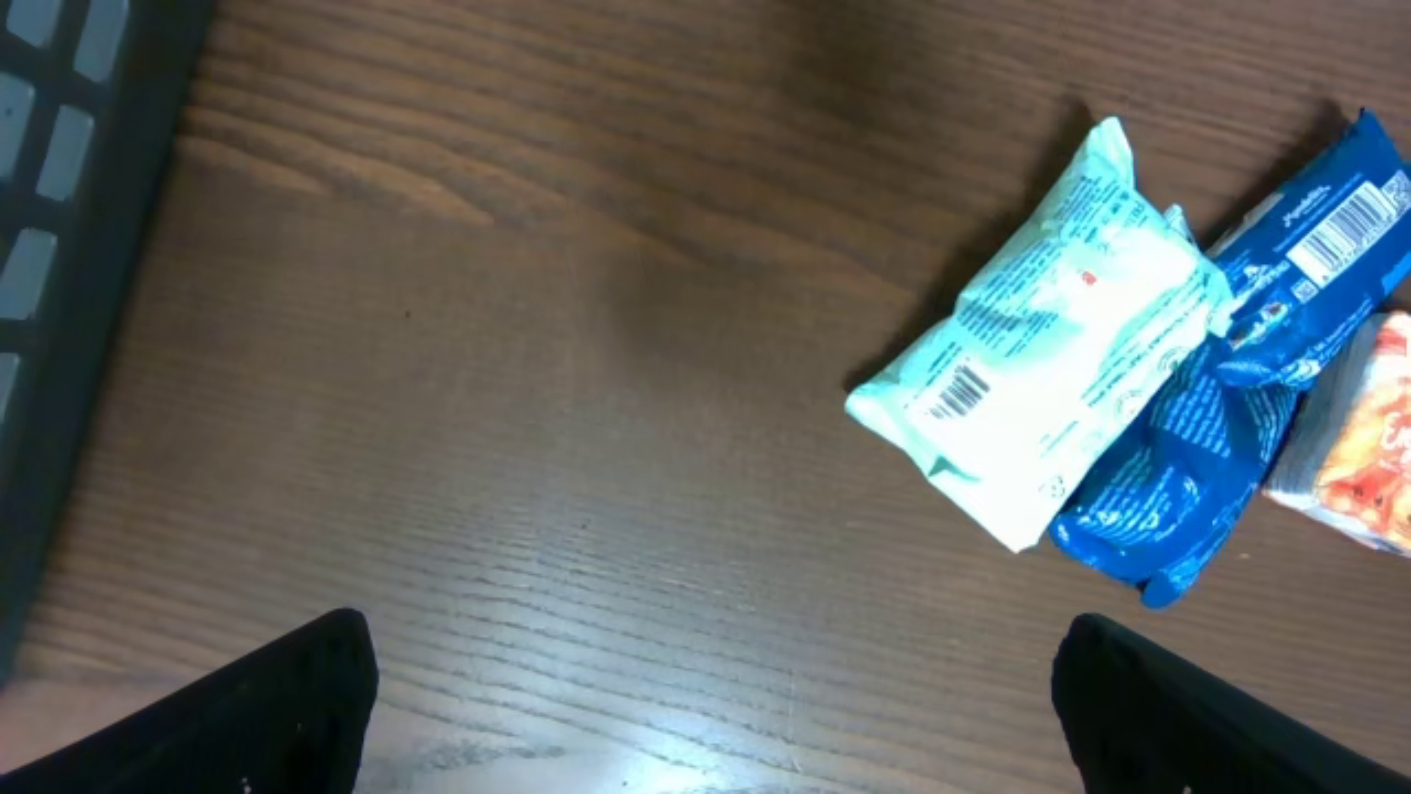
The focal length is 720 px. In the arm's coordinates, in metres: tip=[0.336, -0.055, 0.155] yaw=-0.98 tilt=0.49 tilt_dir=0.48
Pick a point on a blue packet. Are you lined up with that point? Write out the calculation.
Blue packet: pixel (1315, 263)
Where the gripper would land: (681, 505)
Gap right in the picture ≈ 0.213 m
Gap up in the picture ≈ 0.086 m
Picture right, in the arm's axes = (cos(yaw), sin(yaw)) = (cos(-0.98), sin(-0.98)) = (0.557, -0.830)
Picture up, in the arm's axes = (-sin(yaw), cos(yaw)) = (0.830, 0.557)
Move = gap right × picture right + gap up × picture up = 0.213 × (0.557, -0.830) + 0.086 × (0.830, 0.557) = (0.190, -0.129) m
Goal = tip + move = (0.336, -0.055) + (0.190, -0.129) = (0.526, -0.184) m
Distance to move = √(0.190² + (-0.129)²) = 0.230 m
Lined up (within 0.02 m)? 0.230 ≥ 0.02, so no
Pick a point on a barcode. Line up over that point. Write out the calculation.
Barcode: pixel (966, 389)
Where the gripper would land: (681, 505)
Gap right in the picture ≈ 0.095 m
Gap up in the picture ≈ 0.042 m
Picture right, in the arm's axes = (cos(yaw), sin(yaw)) = (cos(-0.98), sin(-0.98)) = (0.557, -0.830)
Picture up, in the arm's axes = (-sin(yaw), cos(yaw)) = (0.830, 0.557)
Move = gap right × picture right + gap up × picture up = 0.095 × (0.557, -0.830) + 0.042 × (0.830, 0.557) = (0.088, -0.055) m
Goal = tip + move = (0.336, -0.055) + (0.088, -0.055) = (0.424, -0.110) m
Distance to move = √(0.088² + (-0.055)²) = 0.104 m
Lined up before the move (within 0.02 m)? 0.104 ≥ 0.02, so no
